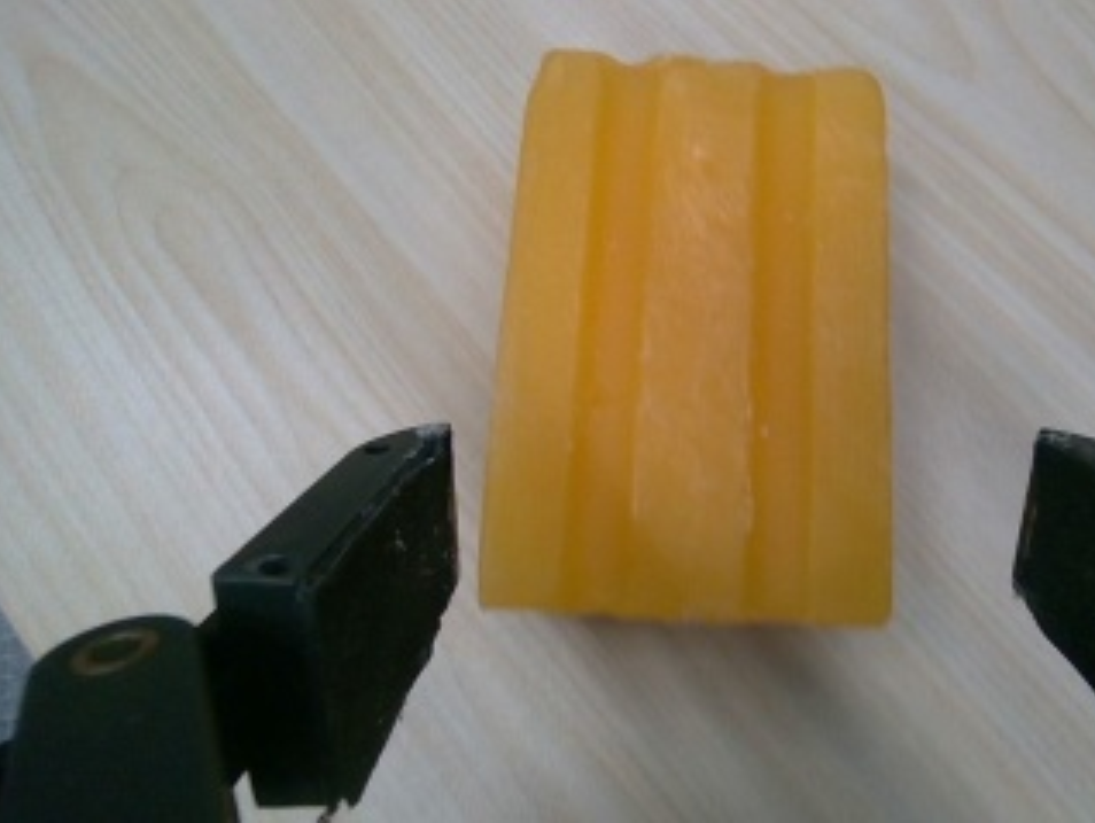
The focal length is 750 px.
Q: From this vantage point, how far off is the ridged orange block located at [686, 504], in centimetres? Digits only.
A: 12.7
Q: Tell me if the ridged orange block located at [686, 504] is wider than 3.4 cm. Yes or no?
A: Yes.
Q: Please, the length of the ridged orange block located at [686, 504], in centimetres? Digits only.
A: 10.3
